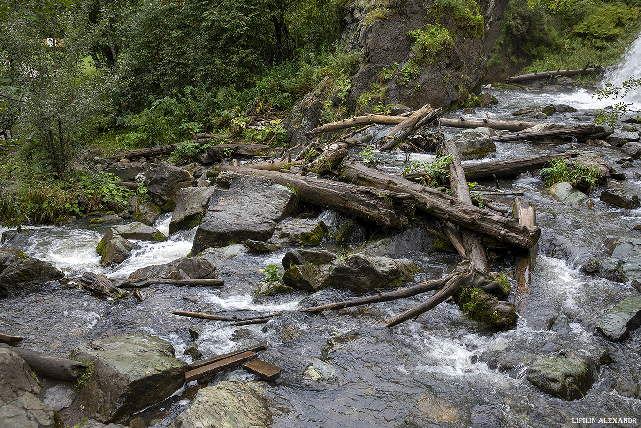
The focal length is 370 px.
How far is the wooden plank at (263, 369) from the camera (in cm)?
374.8
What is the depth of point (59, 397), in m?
3.361
